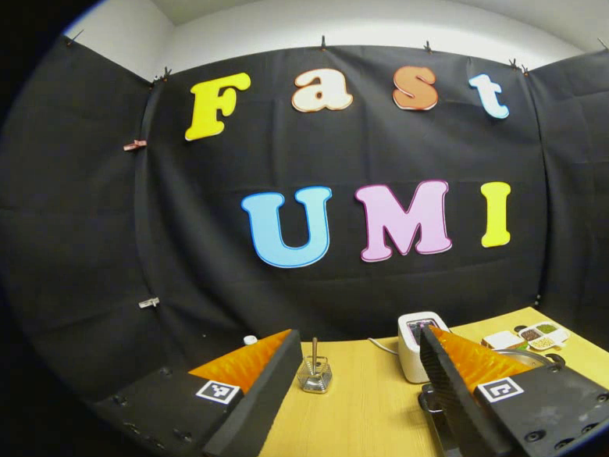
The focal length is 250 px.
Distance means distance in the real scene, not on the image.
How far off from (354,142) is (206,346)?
45.42 inches

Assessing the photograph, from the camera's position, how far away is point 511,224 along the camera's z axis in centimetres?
79.2

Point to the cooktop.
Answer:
[436,425]

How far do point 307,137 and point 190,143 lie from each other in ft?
1.681

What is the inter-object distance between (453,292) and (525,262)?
0.399 meters

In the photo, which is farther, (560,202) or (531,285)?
(531,285)

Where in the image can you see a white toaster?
(415,337)

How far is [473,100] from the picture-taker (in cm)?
77.4

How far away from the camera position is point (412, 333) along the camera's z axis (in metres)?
0.577

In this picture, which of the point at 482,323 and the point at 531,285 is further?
the point at 531,285

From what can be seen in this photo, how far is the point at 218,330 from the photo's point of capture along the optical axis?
37.63 inches

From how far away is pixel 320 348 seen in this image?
830 millimetres

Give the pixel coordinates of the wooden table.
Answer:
(360, 431)

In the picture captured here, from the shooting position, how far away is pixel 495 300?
83.5 centimetres

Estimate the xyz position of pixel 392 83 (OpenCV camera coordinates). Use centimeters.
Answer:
(31.8, -66.8, 82.2)

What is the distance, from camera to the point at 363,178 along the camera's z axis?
0.875 m

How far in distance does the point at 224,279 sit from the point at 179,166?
549 millimetres

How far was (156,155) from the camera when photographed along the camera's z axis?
0.952m

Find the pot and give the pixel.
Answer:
(526, 357)

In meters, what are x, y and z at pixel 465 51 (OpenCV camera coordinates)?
(0.749, -1.051, 0.780)

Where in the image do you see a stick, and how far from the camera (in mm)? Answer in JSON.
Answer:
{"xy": [315, 350], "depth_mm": 643}
